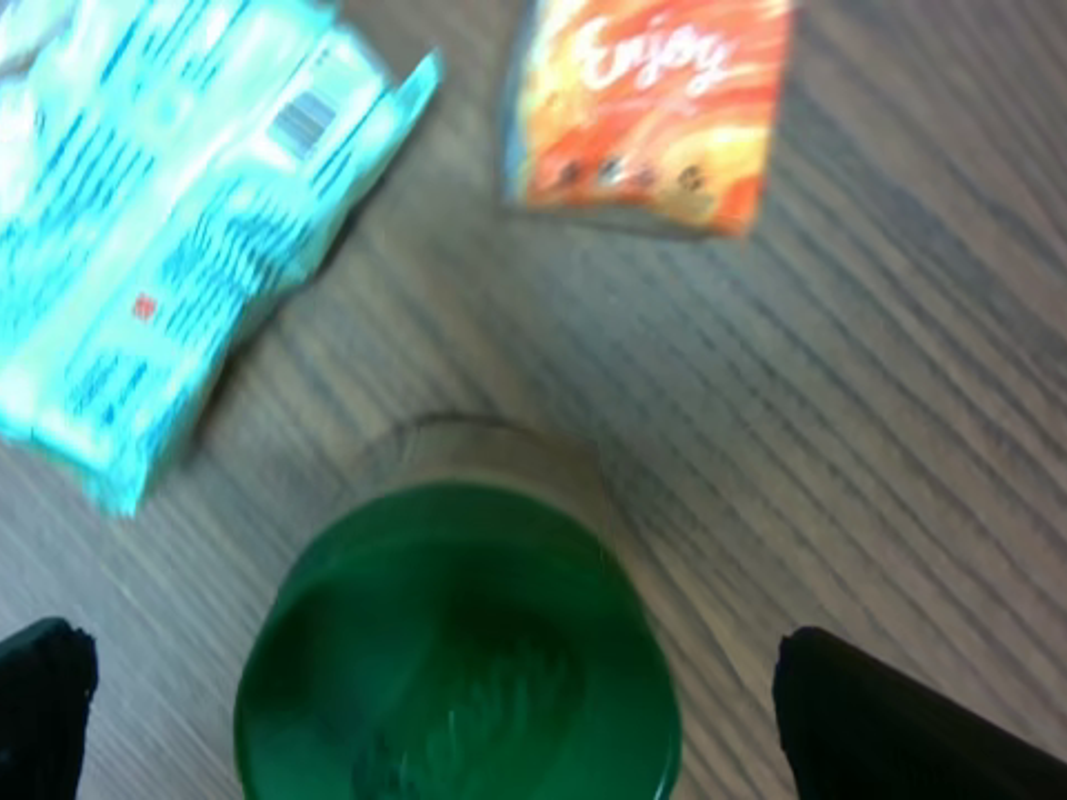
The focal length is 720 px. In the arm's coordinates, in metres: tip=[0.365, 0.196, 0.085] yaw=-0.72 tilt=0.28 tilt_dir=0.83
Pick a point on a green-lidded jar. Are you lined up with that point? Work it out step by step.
Green-lidded jar: pixel (459, 670)
Spot straight below the gripper: (448, 638)
Gap right in the picture ≈ 0.002 m
Gap up in the picture ≈ -0.005 m
Picture right, in the arm's axes = (cos(yaw), sin(yaw)) = (cos(-0.72), sin(-0.72)) = (0.752, -0.659)
Picture up, in the arm's axes = (-sin(yaw), cos(yaw)) = (0.659, 0.752)
Move = gap right × picture right + gap up × picture up = 0.002 × (0.752, -0.659) + (-0.005) × (0.659, 0.752) = (-0.002, -0.005) m
Target = tip + move = (0.365, 0.196) + (-0.002, -0.005) = (0.363, 0.191) m
Length of the move = √((-0.002)² + (-0.005)²) = 0.005 m
Lined up (within 0.02 m)? 0.005 < 0.02, so yes
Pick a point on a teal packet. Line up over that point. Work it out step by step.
Teal packet: pixel (136, 207)
Spot straight below the gripper: (448, 638)
Gap right in the picture ≈ -0.069 m
Gap up in the picture ≈ 0.066 m
Picture right, in the arm's axes = (cos(yaw), sin(yaw)) = (cos(-0.72), sin(-0.72)) = (0.752, -0.659)
Picture up, in the arm's axes = (-sin(yaw), cos(yaw)) = (0.659, 0.752)
Move = gap right × picture right + gap up × picture up = -0.069 × (0.752, -0.659) + 0.066 × (0.659, 0.752) = (-0.008, 0.095) m
Target = tip + move = (0.365, 0.196) + (-0.008, 0.095) = (0.357, 0.291) m
Length of the move = √((-0.008)² + 0.095²) = 0.095 m
Lined up before moving (within 0.02 m)? 0.095 ≥ 0.02, so no
